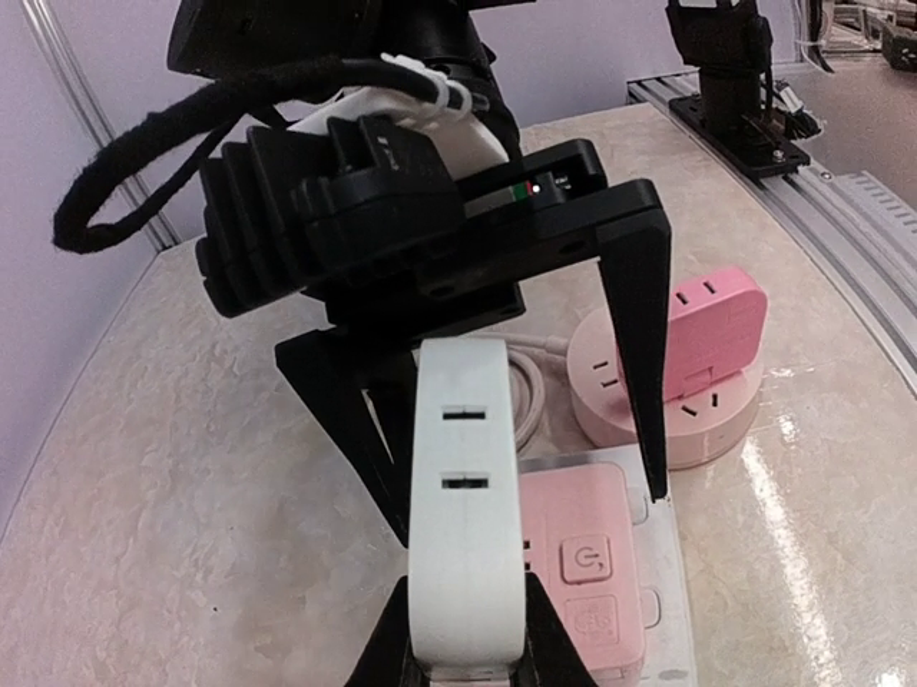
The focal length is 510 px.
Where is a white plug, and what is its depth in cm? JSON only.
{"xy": [466, 573], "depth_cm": 6.6}
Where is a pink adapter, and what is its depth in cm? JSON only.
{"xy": [718, 311], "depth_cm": 17.6}
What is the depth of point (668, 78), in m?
0.586
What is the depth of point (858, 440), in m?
0.193
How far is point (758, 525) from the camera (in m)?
0.186
